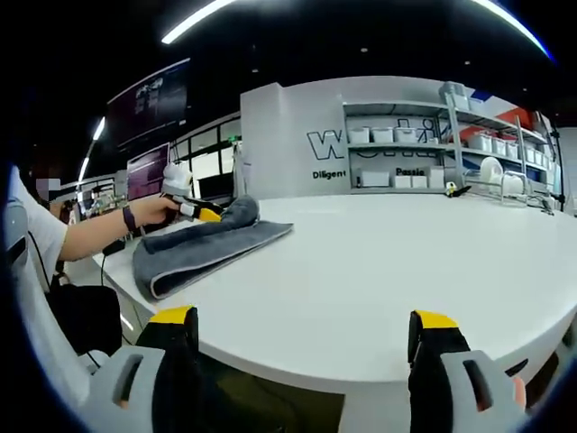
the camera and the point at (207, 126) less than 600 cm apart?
yep

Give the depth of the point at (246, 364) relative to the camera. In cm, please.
11.7

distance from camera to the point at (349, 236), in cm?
38.5

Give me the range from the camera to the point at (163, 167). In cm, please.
64.7

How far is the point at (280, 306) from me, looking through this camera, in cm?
18.5

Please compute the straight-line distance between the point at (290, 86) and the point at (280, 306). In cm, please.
344.8

